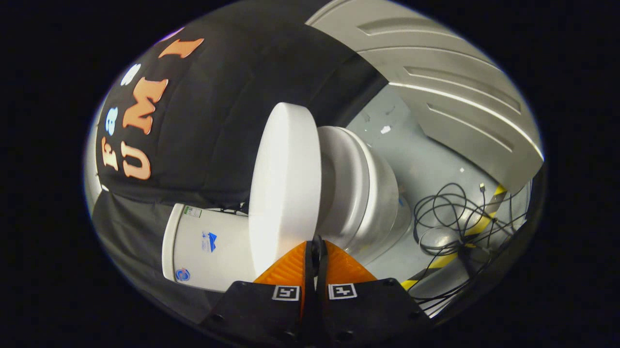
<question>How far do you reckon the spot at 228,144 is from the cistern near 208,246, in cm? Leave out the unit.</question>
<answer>71.1</answer>
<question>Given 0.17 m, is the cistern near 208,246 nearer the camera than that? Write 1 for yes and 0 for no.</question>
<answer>0</answer>
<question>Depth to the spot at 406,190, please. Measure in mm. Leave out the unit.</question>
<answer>543</answer>
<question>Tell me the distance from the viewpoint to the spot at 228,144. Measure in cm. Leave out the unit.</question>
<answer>84.3</answer>
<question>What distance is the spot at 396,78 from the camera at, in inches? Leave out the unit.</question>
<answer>10.2</answer>
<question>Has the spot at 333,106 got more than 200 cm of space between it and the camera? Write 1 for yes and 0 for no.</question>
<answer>0</answer>
